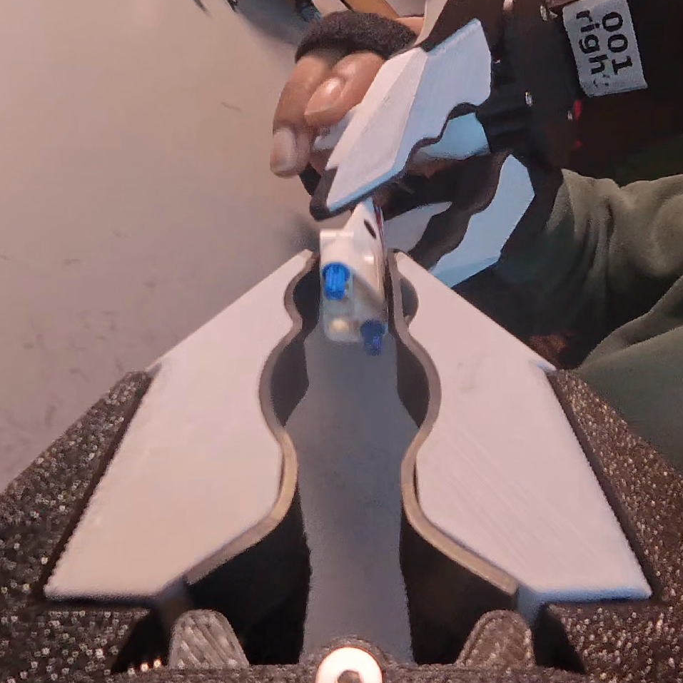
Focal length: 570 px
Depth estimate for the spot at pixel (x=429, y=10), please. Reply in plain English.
I'd say 182 mm.
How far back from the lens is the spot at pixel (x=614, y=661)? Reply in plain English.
Its depth is about 58 mm.
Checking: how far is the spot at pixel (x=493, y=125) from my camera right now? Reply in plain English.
Around 224 mm.
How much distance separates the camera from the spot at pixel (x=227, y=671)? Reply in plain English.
The depth is 55 mm.
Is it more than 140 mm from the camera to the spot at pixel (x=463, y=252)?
yes
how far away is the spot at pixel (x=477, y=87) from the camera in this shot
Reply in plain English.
Somewhere near 192 mm.
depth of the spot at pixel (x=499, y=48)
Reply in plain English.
207 mm, roughly.
